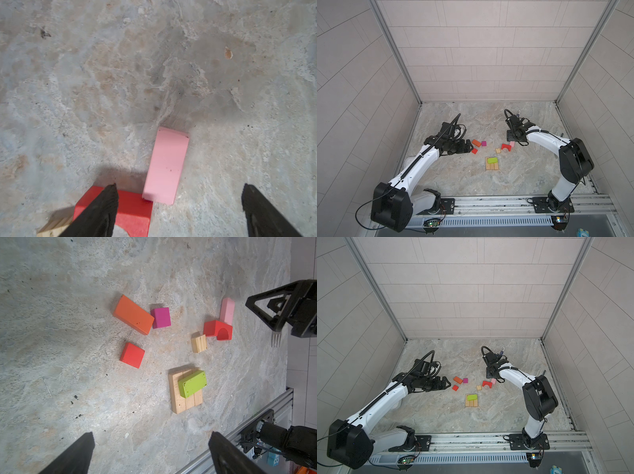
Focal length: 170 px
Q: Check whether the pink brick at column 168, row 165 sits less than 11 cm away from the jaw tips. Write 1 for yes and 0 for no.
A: 1
